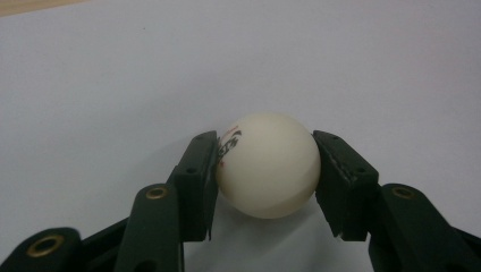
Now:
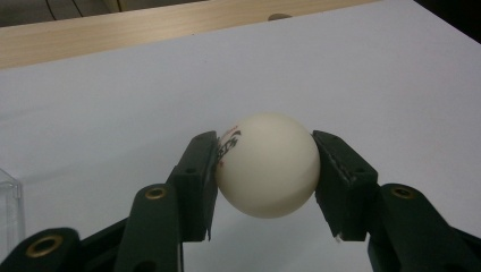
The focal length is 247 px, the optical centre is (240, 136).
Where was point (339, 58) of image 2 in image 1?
[344, 14]
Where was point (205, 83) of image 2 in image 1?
[137, 57]
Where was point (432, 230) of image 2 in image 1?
on the gripper
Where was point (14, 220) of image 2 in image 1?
out of view
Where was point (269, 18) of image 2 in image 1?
out of view
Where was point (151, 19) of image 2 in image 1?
out of view
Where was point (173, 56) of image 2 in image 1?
[92, 22]
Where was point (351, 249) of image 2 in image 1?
out of view
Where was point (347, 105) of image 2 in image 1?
[361, 79]
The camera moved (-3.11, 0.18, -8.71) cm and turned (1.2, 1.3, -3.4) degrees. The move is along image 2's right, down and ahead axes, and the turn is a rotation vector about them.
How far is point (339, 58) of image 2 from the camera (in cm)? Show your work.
Same point in image 1: (344, 14)
Lens distortion: small
With the camera's turn undone = (344, 14) rotated by (-1.2, -1.3, 3.4) degrees = (343, 28)
Disparity in y = 28 − 58 = -30 px
Pixels from centre = 28 − 136 = -108 px
Depth = (focal length × move down − pixels from centre × move ahead) ÷ disparity = (247 × 0.18 − (-108) × (-8.71)) ÷ (-30) = (44.46 − 940.68) ÷ (-30) = -896.22 ÷ (-30) = 29.9 cm
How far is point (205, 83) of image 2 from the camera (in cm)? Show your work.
Same point in image 1: (137, 57)
Lens distortion: small
With the camera's turn undone = (137, 57) rotated by (-1.2, -1.3, 3.4) degrees = (136, 56)
Disparity in x = 136 − 205 = -69 px
Pixels from centre = 136 − 240 = -104 px
Depth = (focal length × move right − pixels from centre × move ahead) ÷ disparity = (247 × (-3.11) − (-104) × (-8.71)) ÷ (-69) = (-768.17 − 905.84) ÷ (-69) = -1674.01 ÷ (-69) = 24.3 cm
